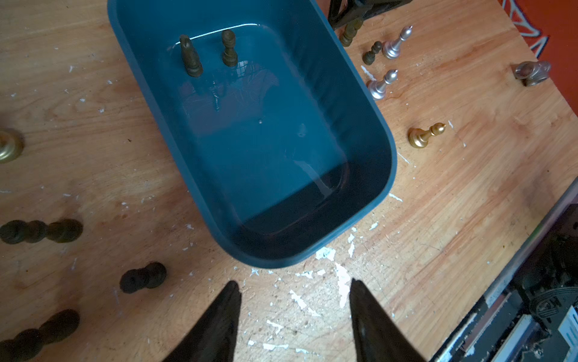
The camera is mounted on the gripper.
Sideways distance, fingertips to the gold pawn at (420, 136)? No need to be exact.
=> 16 centimetres to the right, approximately.
Give the straight-line distance between the small dark pawn at (147, 277) and the tool tip. No need to be exact.
=> My estimate: 11 centimetres.
How far does the arm still need to advance before the fingertips are even with the gold pawn at (420, 136)? No need to be exact.
=> Approximately 18 centimetres.
